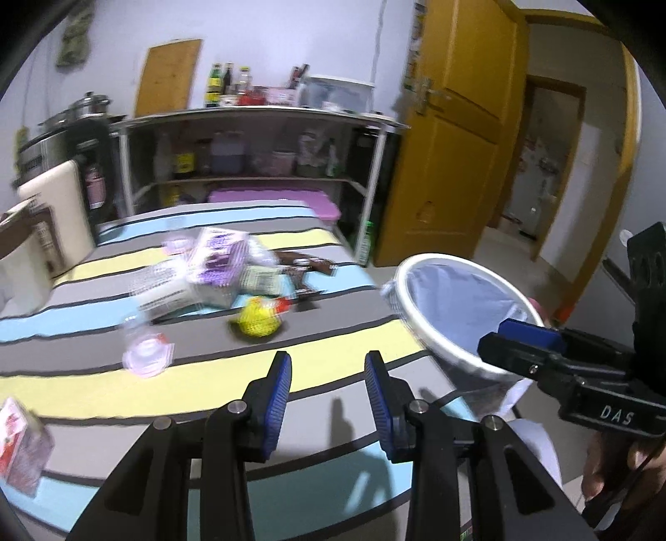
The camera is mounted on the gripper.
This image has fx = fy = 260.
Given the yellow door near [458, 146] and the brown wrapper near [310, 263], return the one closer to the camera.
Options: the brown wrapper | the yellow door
the brown wrapper
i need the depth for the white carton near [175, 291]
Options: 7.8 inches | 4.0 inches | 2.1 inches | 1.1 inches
7.8 inches
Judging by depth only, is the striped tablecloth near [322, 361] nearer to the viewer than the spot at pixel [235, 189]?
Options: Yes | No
Yes
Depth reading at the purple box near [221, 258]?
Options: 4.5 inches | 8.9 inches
8.9 inches
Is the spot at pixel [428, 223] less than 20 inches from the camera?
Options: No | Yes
No
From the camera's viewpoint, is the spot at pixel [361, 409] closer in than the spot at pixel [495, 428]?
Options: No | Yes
No
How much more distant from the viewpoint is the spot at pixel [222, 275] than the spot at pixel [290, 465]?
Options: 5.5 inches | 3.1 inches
3.1 inches
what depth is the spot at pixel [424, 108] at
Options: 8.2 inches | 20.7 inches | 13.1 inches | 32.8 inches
32.8 inches
